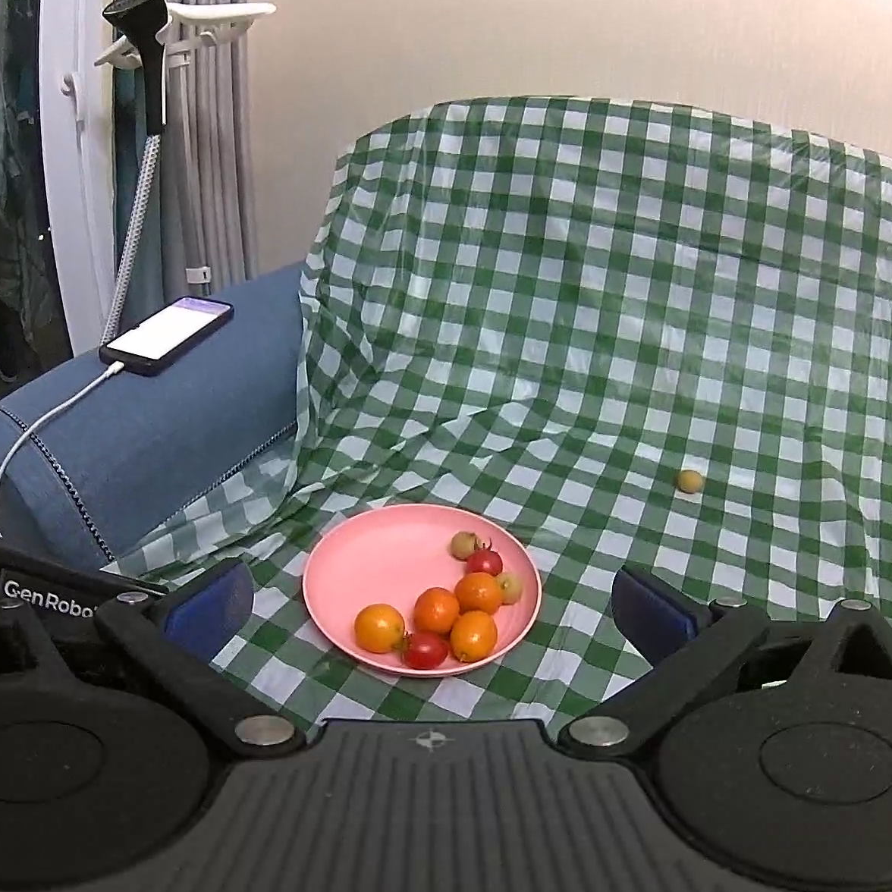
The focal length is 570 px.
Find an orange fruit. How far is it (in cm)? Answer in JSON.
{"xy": [475, 632], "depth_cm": 40.7}
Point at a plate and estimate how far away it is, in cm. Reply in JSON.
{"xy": [391, 553], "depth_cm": 51.4}
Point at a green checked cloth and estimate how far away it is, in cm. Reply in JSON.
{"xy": [559, 306], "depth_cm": 75.7}
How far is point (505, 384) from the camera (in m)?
0.77
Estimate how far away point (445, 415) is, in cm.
73.1
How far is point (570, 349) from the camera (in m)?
0.76
